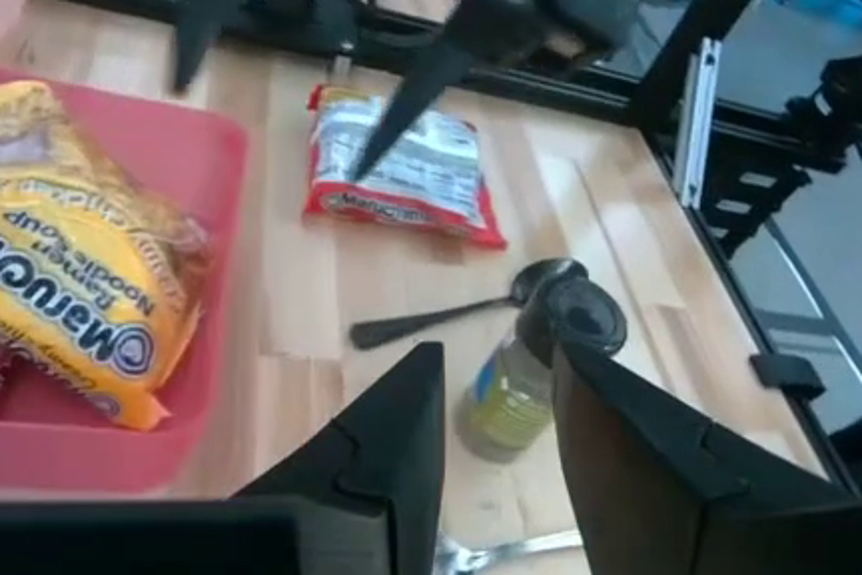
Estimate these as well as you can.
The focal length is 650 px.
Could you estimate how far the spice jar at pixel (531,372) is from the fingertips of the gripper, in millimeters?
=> 184 mm
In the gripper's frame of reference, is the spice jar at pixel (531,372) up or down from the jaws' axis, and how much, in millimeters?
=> 91 mm down
